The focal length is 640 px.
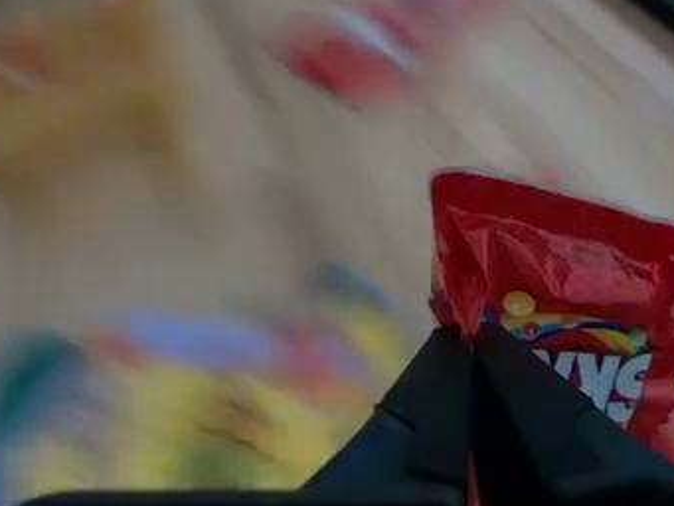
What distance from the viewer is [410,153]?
341mm

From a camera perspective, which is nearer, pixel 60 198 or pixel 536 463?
pixel 536 463

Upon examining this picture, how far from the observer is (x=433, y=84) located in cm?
36.8

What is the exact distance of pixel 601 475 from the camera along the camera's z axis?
0.06 m

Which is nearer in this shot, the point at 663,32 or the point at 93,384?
the point at 93,384

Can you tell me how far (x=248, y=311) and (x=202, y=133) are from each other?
0.12 m

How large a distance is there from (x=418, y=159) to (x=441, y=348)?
25.5 centimetres

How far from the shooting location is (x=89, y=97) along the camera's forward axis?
0.40 meters

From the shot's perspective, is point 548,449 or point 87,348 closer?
point 548,449

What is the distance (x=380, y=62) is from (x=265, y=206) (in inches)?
4.77

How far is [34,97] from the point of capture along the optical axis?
1.322 feet

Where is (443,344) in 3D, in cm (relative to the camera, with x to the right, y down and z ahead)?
(1.6, 1.4, 9.5)

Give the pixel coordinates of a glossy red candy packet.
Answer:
(572, 301)

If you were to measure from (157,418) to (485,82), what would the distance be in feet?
0.84

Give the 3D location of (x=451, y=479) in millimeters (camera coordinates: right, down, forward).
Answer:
(11, 21, 59)

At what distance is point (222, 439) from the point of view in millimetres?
210

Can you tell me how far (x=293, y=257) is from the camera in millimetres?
314

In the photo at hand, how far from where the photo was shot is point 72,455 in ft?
0.71
